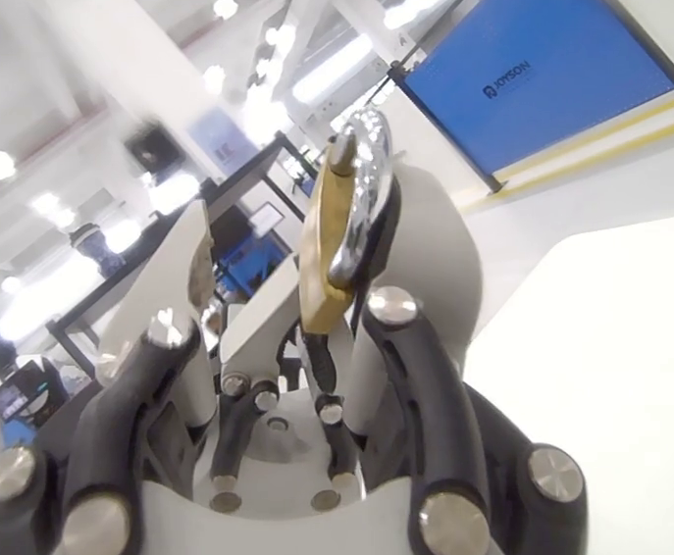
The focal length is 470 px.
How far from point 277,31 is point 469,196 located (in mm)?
4555

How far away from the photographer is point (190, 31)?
5.458m

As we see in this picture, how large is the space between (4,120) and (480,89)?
4916mm

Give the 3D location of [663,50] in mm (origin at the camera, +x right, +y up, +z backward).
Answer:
(1469, 1007, -2069)

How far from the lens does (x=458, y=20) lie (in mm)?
2608

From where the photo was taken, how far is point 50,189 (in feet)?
19.711

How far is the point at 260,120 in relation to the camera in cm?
670.7

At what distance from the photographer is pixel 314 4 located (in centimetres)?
613.6

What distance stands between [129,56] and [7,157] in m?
3.031

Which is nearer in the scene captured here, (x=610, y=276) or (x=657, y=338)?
(x=657, y=338)

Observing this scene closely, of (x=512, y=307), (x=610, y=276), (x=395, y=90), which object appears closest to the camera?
(x=610, y=276)

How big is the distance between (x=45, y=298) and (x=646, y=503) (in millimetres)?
7848

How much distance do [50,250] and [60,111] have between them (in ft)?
7.939

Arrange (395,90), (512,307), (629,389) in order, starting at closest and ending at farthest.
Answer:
1. (629,389)
2. (512,307)
3. (395,90)

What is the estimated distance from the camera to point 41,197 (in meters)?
6.056

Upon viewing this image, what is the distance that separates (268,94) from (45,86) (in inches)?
118.68

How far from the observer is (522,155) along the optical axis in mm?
3135

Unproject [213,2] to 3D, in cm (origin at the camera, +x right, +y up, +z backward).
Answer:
(-151.9, 338.0, -531.7)

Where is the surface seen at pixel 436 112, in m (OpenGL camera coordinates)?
(0.697, 1.158, -3.280)

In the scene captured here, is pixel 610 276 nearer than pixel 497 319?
Yes

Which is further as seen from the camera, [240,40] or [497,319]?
[240,40]

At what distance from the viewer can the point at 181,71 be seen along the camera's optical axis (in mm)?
3437

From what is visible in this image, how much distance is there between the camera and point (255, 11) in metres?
5.999
